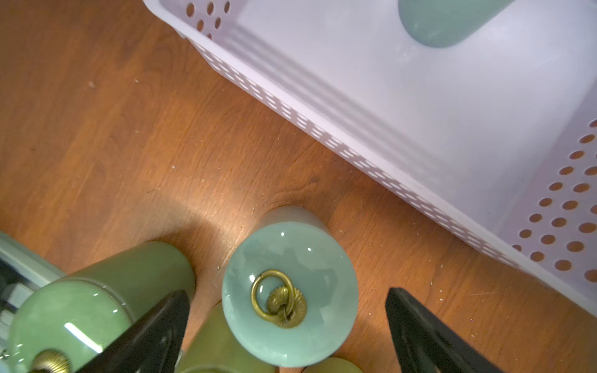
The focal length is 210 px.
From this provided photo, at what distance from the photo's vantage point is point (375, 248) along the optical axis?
20.3 cm

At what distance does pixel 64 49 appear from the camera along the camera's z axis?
0.198 meters

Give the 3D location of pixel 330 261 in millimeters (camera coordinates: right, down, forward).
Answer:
(23, 40, 117)

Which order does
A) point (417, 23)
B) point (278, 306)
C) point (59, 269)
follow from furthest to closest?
1. point (59, 269)
2. point (417, 23)
3. point (278, 306)

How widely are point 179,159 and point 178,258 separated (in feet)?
0.282

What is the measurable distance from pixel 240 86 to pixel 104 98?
134 millimetres

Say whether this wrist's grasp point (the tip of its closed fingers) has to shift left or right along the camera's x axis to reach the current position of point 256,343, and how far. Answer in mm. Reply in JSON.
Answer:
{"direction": "left", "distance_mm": 19}

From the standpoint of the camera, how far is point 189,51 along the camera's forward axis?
199mm

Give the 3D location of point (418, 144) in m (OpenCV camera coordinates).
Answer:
(0.122, -0.035, 0.198)

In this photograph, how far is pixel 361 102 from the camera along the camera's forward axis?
198mm

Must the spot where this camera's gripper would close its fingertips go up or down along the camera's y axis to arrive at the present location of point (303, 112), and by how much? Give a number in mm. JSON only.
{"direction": "up", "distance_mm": 89}

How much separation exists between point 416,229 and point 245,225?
0.542ft

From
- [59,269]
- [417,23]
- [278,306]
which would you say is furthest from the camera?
[59,269]

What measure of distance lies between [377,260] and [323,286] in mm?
112

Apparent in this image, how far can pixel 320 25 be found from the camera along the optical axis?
19.7 cm

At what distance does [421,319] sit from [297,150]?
0.152 metres

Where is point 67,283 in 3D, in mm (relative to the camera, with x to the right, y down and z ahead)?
(-130, 55, 122)

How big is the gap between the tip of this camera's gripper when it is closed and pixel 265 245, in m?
0.031

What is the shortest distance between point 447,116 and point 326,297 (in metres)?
0.193

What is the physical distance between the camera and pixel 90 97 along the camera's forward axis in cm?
20.0

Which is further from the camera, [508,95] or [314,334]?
[508,95]

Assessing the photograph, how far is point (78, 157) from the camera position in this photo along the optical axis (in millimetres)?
201

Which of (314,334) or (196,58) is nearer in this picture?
(314,334)

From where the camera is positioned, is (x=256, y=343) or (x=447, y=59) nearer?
(x=256, y=343)

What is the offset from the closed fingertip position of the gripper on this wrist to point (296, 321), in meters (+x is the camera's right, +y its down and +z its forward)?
(0.003, 0.016, 0.013)

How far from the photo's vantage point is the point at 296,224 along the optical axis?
11.9 cm

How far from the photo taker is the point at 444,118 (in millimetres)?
197
